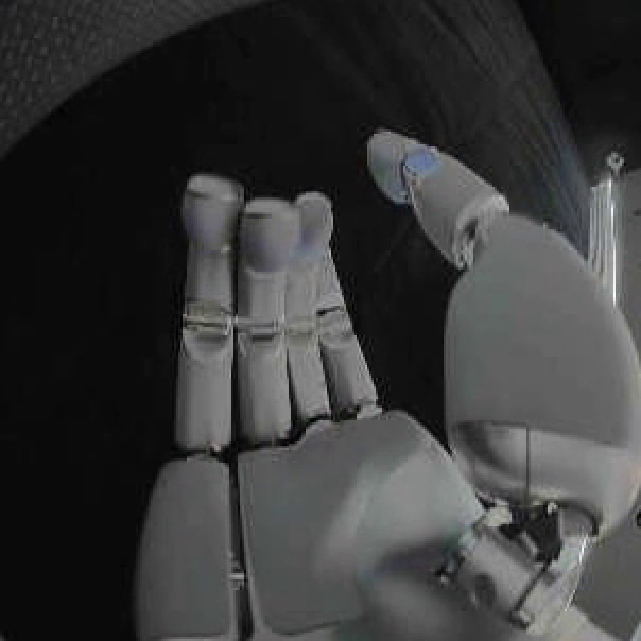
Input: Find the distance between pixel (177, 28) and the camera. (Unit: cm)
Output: The camera is 19.0 centimeters from pixel (177, 28).
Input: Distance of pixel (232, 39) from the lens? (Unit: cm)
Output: Its depth is about 23.7 centimeters.
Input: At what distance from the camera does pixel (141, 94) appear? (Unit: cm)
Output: Close to 19.6 centimeters.
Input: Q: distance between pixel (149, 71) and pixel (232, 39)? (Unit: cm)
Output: ~9.5 centimeters
